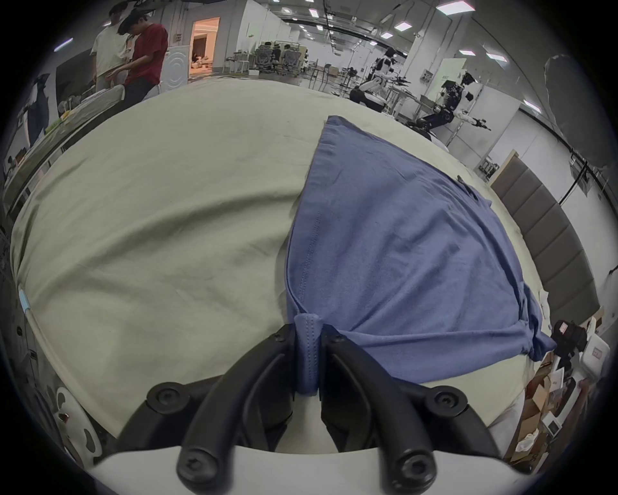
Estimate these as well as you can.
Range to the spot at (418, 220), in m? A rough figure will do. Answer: Approx. 0.20 metres.
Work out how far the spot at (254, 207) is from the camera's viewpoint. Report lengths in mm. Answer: Approx. 149 millimetres.
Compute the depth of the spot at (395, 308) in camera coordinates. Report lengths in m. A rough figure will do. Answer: Approx. 0.13 metres.
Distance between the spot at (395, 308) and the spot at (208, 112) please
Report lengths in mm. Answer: Approx. 449 millimetres.
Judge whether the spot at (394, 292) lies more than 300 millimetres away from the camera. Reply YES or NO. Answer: NO.
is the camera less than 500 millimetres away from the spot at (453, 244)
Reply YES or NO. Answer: YES.
